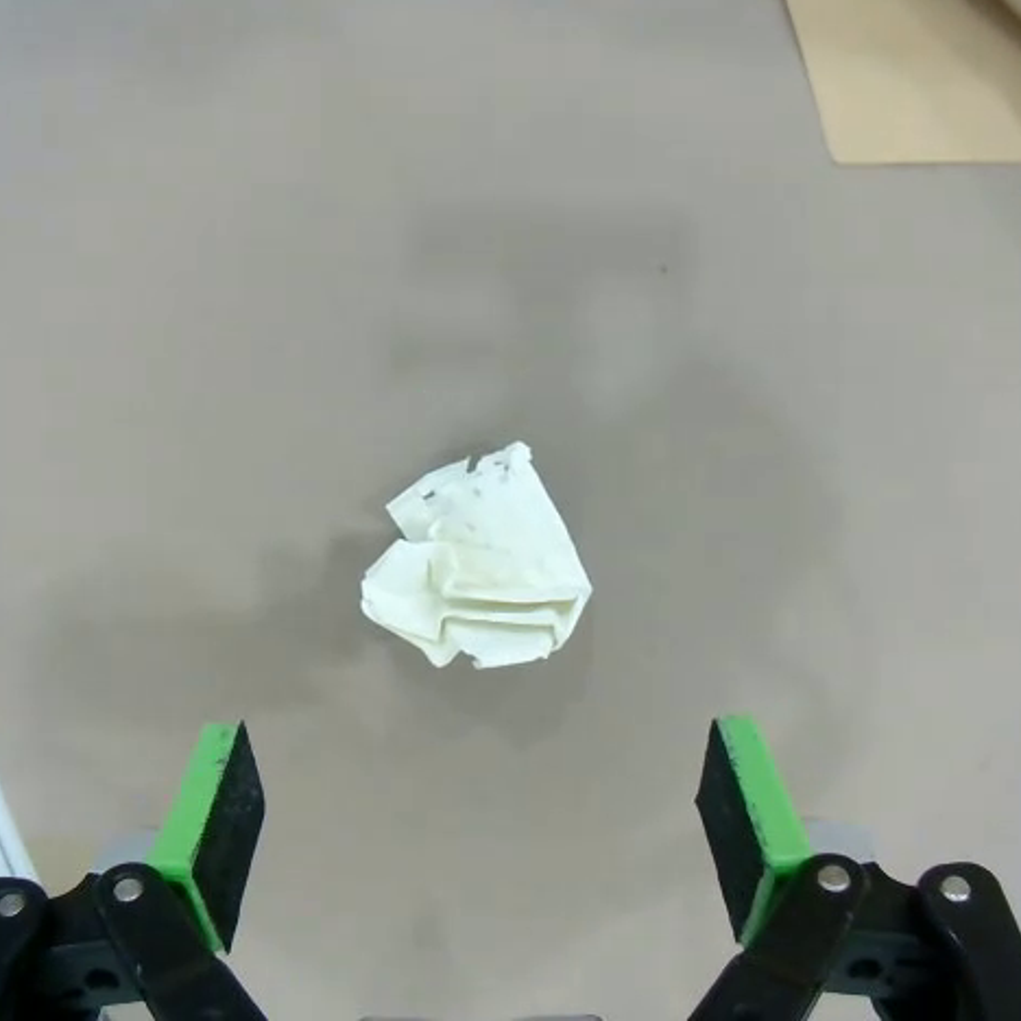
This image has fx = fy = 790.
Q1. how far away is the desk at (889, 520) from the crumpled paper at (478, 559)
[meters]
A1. ~0.129m

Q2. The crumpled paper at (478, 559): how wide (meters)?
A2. ~0.060m

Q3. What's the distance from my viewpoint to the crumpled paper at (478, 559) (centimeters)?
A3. ~21.9cm

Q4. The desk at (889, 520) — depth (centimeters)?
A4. ~22.9cm

